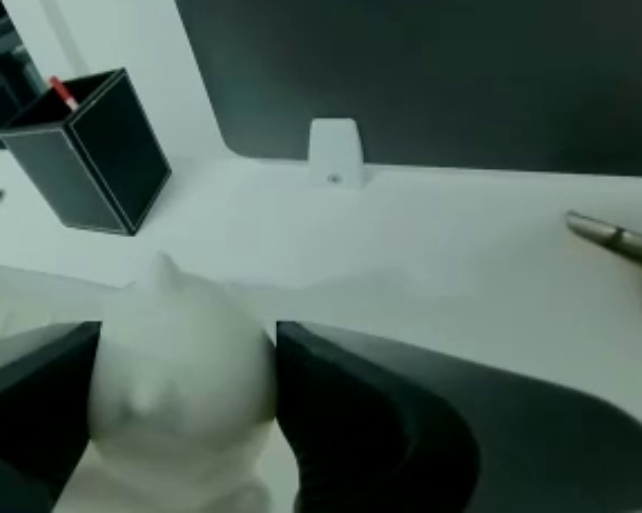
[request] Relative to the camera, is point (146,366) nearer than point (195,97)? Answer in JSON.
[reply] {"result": true}
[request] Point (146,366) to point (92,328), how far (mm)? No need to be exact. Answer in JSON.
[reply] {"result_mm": 22}
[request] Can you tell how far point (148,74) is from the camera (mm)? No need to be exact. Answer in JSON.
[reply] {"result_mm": 446}
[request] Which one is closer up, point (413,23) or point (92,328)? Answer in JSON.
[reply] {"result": "point (92,328)"}
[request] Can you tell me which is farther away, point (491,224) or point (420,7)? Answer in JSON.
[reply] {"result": "point (491,224)"}
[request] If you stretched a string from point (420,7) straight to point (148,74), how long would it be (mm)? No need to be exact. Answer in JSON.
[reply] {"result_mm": 475}
